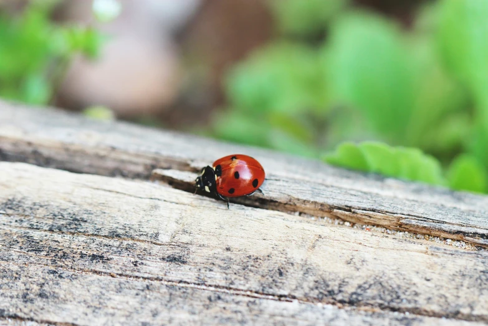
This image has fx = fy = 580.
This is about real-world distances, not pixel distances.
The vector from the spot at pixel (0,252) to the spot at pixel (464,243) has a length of 4.8 cm.
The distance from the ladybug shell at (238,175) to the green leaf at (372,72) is 5.4 cm.
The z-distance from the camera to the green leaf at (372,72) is 10.9 cm.
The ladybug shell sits 6.5 cm from the camera.
